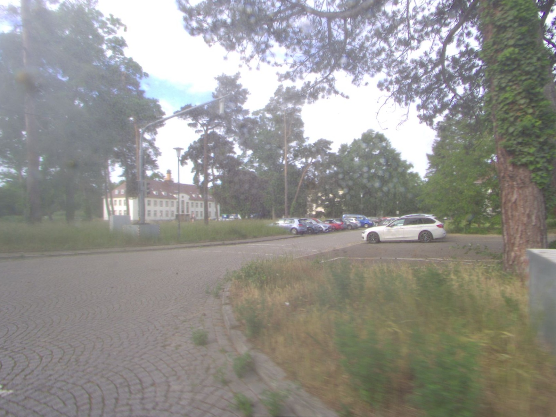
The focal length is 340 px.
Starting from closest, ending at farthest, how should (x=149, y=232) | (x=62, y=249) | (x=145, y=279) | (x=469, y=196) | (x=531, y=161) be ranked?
(x=531, y=161) → (x=145, y=279) → (x=62, y=249) → (x=149, y=232) → (x=469, y=196)

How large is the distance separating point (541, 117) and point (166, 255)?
488 inches

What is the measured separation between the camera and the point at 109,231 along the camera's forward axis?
18514 mm

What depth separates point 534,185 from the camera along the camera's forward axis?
5.39m

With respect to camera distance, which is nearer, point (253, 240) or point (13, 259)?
point (13, 259)

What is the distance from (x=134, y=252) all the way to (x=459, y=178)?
23.1m

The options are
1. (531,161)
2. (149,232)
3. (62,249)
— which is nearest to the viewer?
(531,161)

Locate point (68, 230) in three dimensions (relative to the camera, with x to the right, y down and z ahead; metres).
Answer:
(-10.77, 1.11, 17.69)

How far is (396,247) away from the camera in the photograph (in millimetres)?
16262

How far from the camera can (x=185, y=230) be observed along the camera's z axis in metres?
22.5

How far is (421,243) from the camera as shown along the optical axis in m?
17.8

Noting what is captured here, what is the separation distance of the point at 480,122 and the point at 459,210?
23.7 metres

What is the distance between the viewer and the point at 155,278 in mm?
8561

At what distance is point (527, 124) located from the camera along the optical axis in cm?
523

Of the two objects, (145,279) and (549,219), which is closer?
(549,219)

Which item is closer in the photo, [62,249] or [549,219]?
[549,219]

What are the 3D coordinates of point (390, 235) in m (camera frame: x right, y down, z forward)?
(6.32, 1.45, 19.08)

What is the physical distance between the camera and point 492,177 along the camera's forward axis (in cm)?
2354

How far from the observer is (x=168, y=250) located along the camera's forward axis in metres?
16.5

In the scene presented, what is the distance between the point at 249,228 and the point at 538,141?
21173mm

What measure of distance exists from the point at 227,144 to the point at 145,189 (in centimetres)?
1663

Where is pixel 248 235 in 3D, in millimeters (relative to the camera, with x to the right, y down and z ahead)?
(-2052, 1873, 24175)

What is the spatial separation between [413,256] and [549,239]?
6811 millimetres
